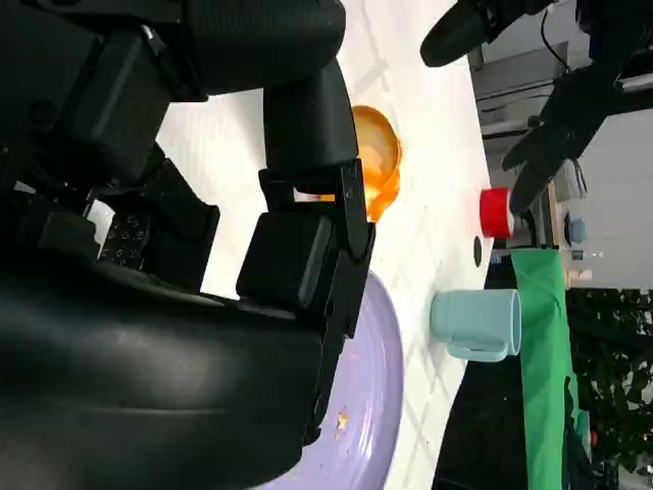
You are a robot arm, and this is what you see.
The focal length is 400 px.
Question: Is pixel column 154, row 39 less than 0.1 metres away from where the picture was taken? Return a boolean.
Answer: true

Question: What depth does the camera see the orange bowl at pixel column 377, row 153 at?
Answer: 30 centimetres or so.

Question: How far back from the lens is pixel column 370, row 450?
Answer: 33 centimetres, roughly.

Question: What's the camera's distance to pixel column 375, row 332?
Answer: It's about 34 centimetres away.

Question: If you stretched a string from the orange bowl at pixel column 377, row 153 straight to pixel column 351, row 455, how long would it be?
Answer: Around 23 centimetres.

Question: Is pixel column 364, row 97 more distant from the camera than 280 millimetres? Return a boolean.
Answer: true

